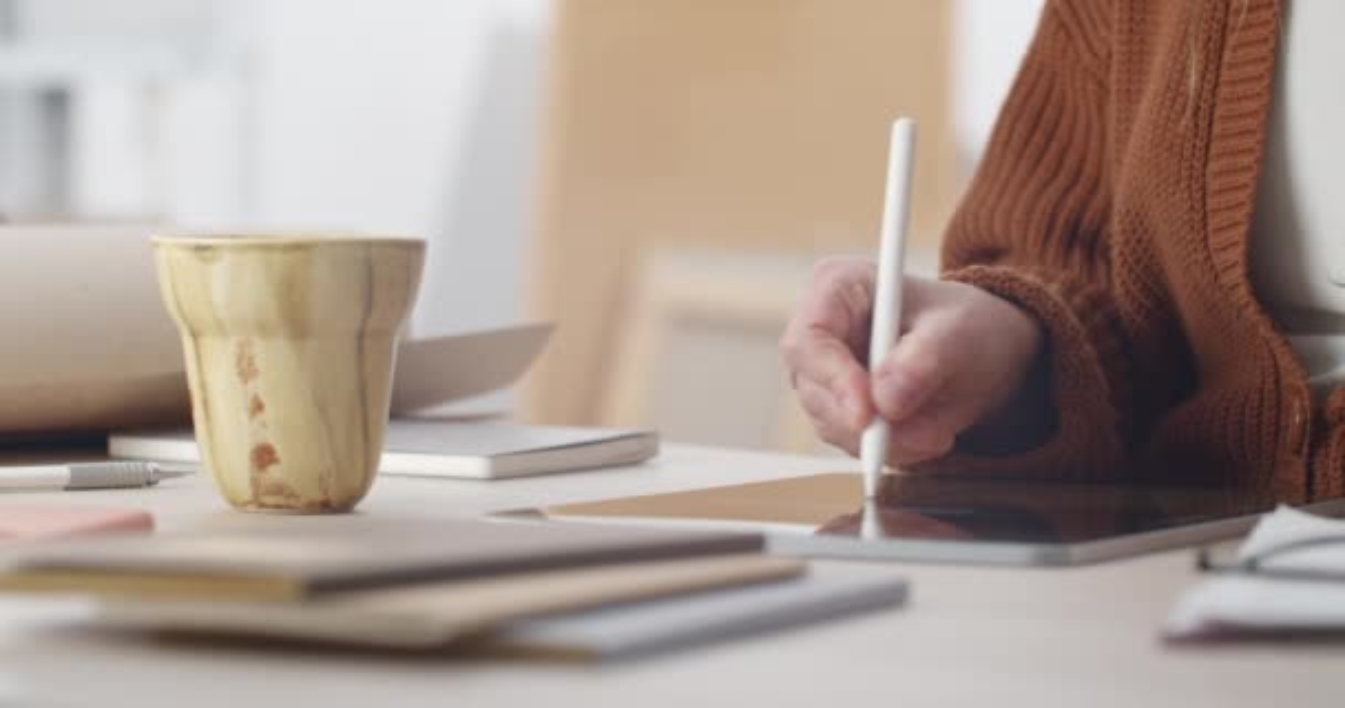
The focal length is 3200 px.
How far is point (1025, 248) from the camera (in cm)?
153.4
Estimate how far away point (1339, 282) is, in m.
1.374
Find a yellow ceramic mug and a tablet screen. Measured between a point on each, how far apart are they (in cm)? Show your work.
Yellow ceramic mug: at (290, 359), depth: about 110.0 cm
Tablet screen: at (936, 505), depth: about 114.0 cm
Offset in the image plane: about 23.2 cm
Depth offset = 114.0 - 110.0 = 4.0 cm
Straight-line distance = sqrt(offset in the image plane^2 + depth offset^2) = sqrt(23.2^2 + 4.0^2) = 23.5 cm
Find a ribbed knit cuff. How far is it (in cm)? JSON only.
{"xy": [1065, 379], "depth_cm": 136.7}
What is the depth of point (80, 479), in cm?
121.7
